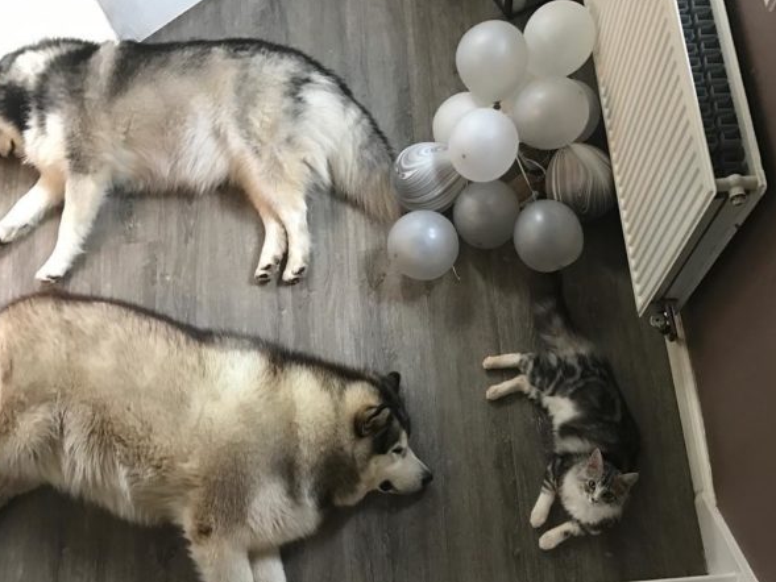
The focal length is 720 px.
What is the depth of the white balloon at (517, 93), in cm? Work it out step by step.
Endpoints: (530, 72), (503, 111)
True size ≈ 15.8 cm
Apparent size = sqrt((530 - 503)^2 + (111 - 72)^2) = 47 px
Depth = focal length * true size / apparent size = 720 * 15.8 / 47 = 242.0 cm
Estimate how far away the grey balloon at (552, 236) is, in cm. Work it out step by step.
Endpoints: (547, 199), (547, 272)
True size ≈ 22.9 cm
Apparent size = 272 - 199 = 73 px
Depth = focal length * true size / apparent size = 720 * 22.9 / 73 = 225.9 cm
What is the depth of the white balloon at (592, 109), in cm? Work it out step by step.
Endpoints: (579, 80), (583, 142)
True size ≈ 21.2 cm
Apparent size = sqrt((583 - 579)^2 + (142 - 80)^2) = 62 px
Depth = focal length * true size / apparent size = 720 * 21.2 / 62 = 246.2 cm
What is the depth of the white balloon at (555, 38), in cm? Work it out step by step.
Endpoints: (559, 0), (559, 77)
True size ≈ 25.2 cm
Apparent size = 77 - 0 = 77 px
Depth = focal length * true size / apparent size = 720 * 25.2 / 77 = 235.6 cm
